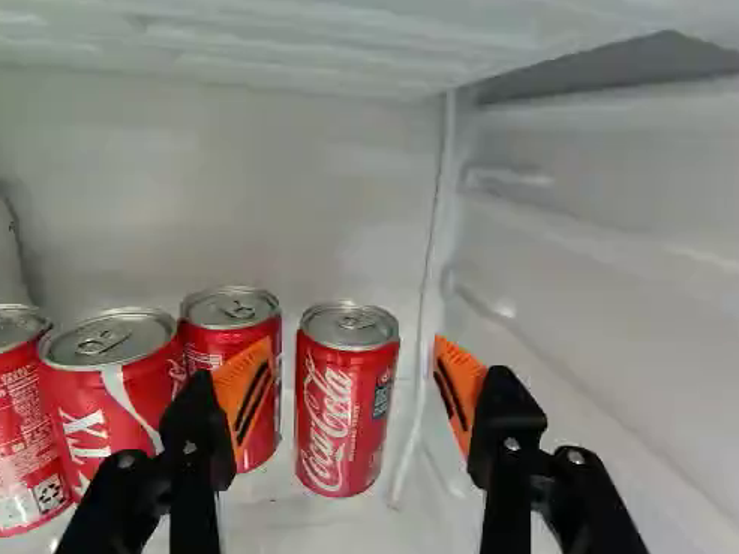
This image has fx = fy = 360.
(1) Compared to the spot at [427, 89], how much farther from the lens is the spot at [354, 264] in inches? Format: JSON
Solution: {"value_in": 3.4}
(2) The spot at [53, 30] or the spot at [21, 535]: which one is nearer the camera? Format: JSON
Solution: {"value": "spot at [53, 30]"}
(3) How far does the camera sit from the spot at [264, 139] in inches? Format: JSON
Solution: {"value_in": 9.7}
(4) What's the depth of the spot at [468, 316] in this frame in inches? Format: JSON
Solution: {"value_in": 11.4}
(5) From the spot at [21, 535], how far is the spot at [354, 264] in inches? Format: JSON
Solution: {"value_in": 9.9}
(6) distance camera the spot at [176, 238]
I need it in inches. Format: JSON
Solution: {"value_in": 9.9}
